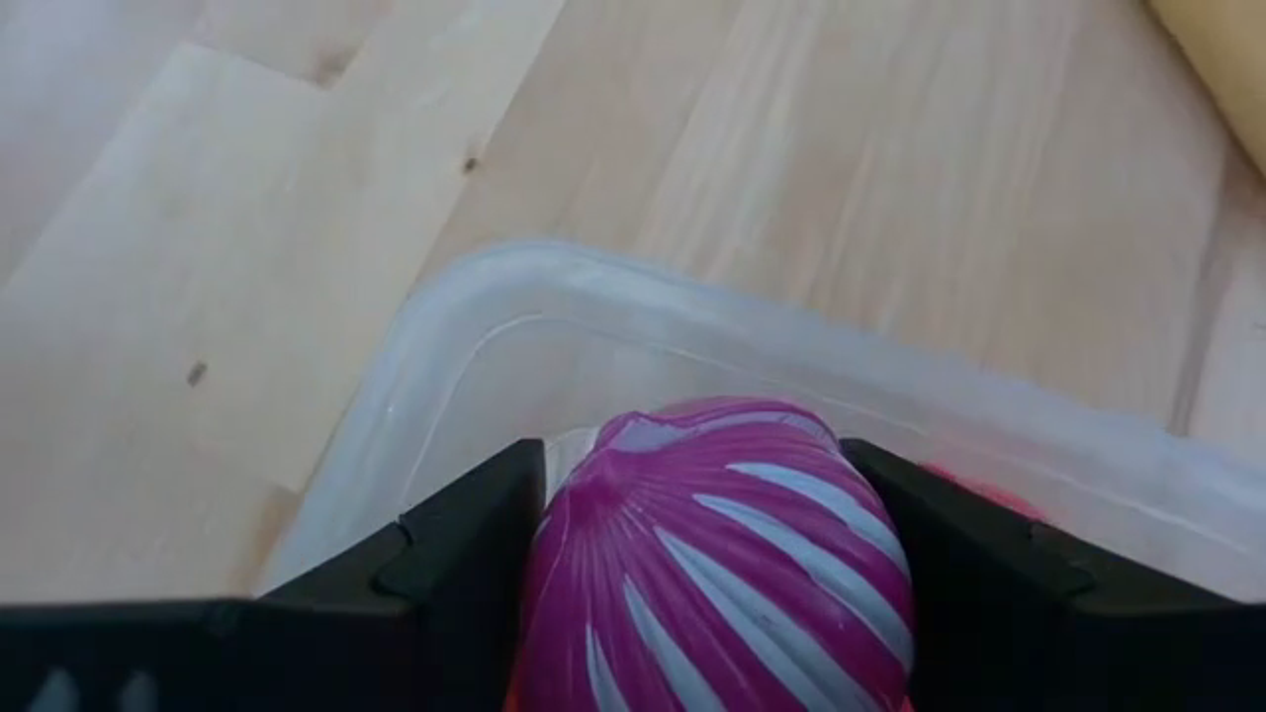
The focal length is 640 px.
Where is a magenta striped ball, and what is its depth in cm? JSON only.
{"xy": [723, 600], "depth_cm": 7.3}
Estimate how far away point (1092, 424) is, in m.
0.15
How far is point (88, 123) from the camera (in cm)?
17.1
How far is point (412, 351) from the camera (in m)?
0.16
